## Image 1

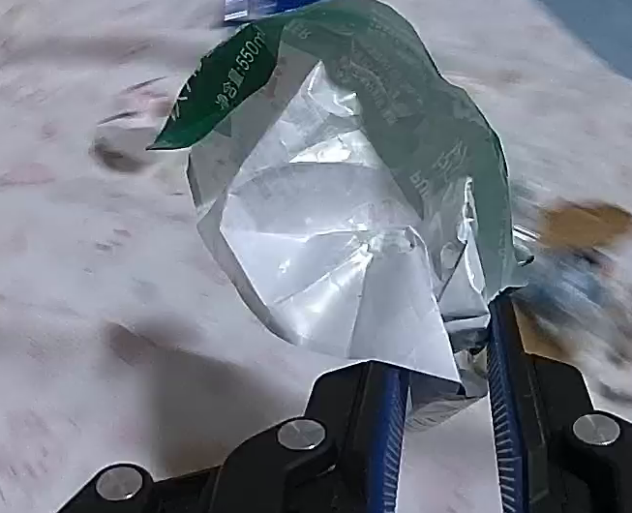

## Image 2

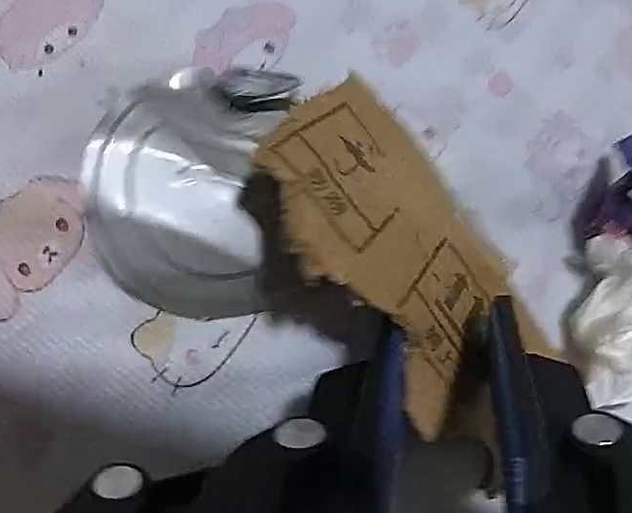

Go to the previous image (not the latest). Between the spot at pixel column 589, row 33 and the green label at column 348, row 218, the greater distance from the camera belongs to the spot at pixel column 589, row 33.
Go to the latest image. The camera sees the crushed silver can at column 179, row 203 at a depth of 0.122 m.
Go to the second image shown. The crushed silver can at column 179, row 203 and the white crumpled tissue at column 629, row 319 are 0.123 m apart.
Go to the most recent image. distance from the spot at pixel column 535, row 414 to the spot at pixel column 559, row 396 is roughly 0.008 m
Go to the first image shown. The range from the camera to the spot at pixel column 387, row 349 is 0.124 m.
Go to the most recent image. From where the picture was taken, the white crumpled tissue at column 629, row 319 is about 0.151 m away.
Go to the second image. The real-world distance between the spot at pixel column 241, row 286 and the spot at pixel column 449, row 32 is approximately 0.105 m.
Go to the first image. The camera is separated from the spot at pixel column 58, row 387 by 0.200 m.
